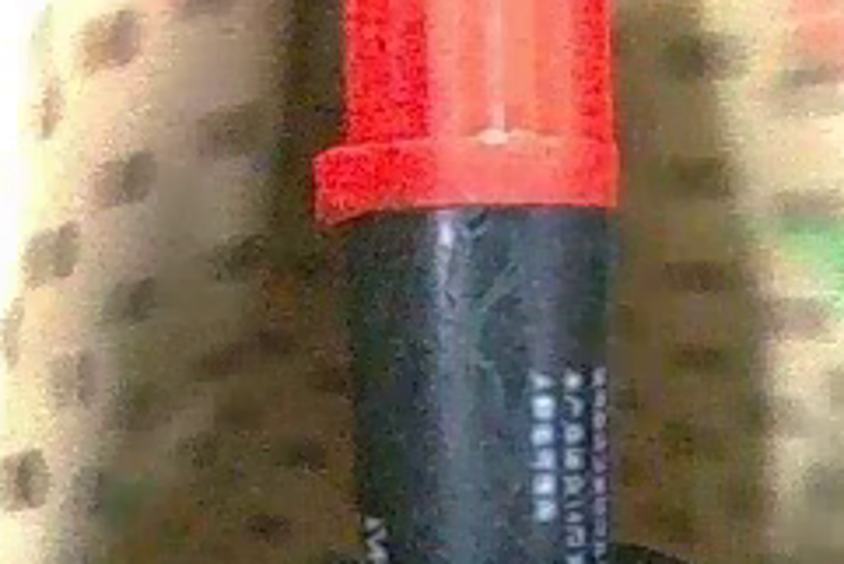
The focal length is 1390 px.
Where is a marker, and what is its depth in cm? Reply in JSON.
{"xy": [464, 190], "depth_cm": 8.1}
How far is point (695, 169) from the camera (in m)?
0.097
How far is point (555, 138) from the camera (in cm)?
8.2
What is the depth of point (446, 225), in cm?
8.2
